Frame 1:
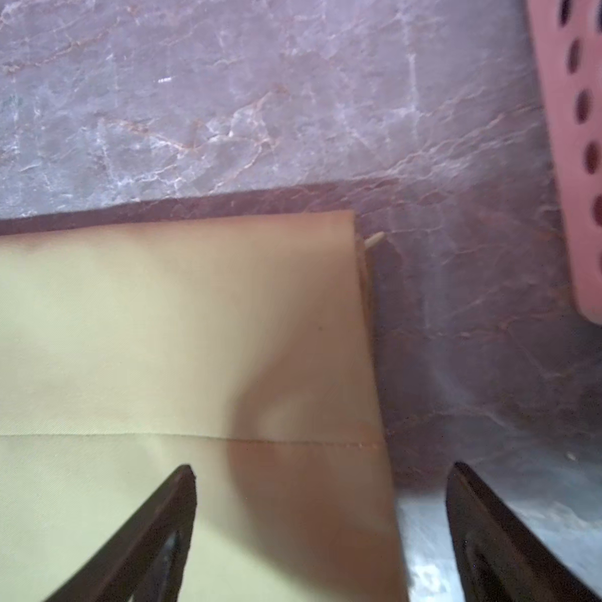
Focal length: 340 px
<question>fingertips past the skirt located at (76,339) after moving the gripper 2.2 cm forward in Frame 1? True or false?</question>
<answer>False.</answer>
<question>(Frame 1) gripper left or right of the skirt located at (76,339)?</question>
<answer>Right.</answer>
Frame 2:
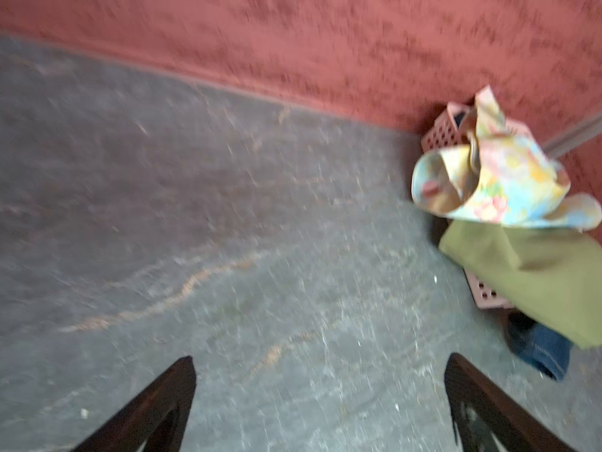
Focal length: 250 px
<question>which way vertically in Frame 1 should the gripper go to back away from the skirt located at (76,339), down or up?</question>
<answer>Down.</answer>
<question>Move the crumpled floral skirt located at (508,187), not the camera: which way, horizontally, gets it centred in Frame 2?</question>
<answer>Left.</answer>
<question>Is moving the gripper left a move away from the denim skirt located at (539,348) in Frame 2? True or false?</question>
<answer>True.</answer>
